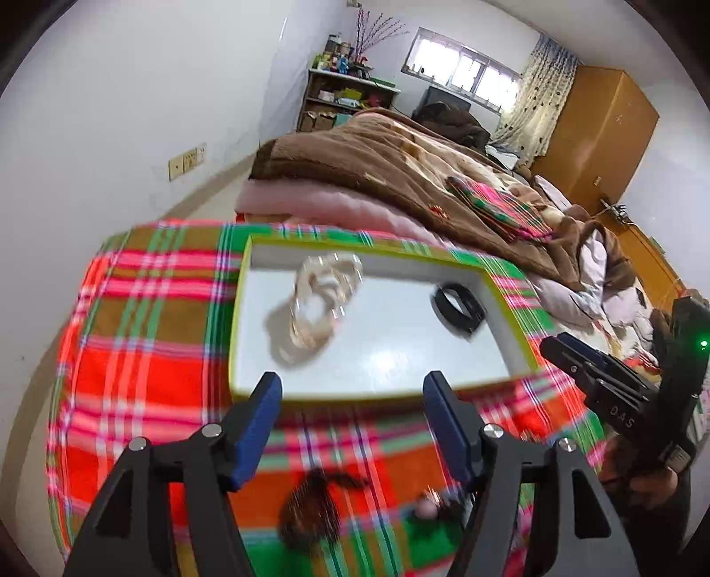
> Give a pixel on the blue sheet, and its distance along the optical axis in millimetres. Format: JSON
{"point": null, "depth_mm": null}
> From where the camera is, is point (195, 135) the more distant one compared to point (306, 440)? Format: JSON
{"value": true}
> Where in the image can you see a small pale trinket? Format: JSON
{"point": [428, 506]}
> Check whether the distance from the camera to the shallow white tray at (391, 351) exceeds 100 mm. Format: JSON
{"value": true}
